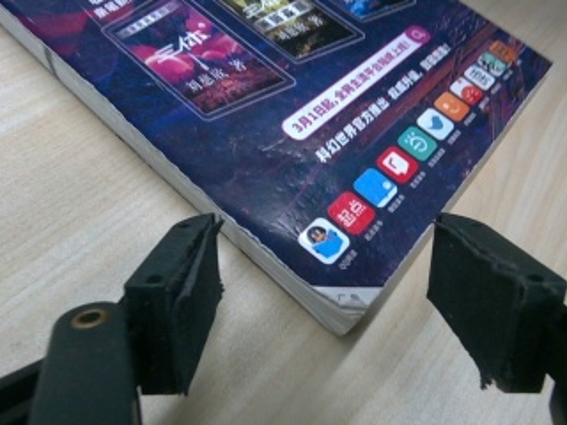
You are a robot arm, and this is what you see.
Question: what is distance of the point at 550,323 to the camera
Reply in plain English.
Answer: 0.065 m from the camera.

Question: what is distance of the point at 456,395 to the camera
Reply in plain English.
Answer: 0.114 m from the camera.

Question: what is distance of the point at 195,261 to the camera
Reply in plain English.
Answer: 0.076 m from the camera.

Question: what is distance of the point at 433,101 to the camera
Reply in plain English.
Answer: 0.158 m from the camera.

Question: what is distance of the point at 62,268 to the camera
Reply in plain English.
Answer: 0.112 m from the camera.

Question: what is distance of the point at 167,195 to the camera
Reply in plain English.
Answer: 0.129 m from the camera.

